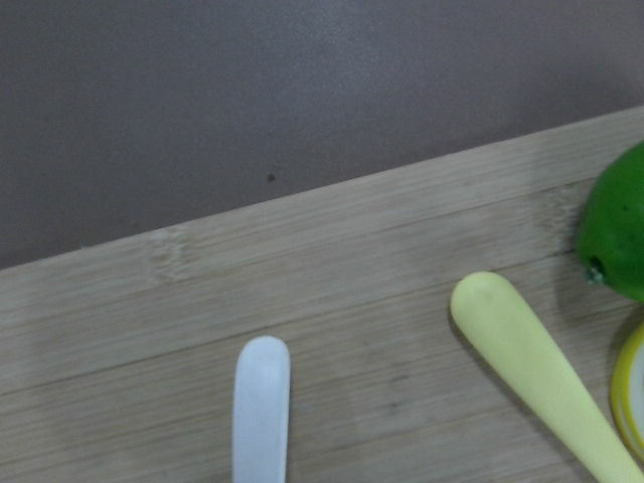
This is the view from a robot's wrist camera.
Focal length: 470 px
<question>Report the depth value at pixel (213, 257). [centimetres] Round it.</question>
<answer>16 centimetres</answer>
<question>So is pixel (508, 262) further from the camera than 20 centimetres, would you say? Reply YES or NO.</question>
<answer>NO</answer>
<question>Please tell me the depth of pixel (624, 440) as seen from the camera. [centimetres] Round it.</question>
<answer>15 centimetres</answer>
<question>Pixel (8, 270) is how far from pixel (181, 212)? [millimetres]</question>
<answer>60 millimetres</answer>
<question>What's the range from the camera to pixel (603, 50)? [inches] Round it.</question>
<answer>7 inches</answer>
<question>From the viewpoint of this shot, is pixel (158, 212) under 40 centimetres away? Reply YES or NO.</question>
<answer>YES</answer>
